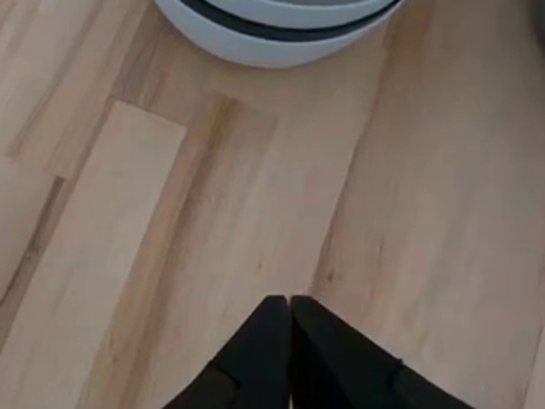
The white bowl at <243, 49> — how much sideways and how much up or down to line up, in inches?

0 in to the left, 2 in up.

How much approach distance remains between the fingertips and the white bowl at <243, 49>, in inches?

7 in.

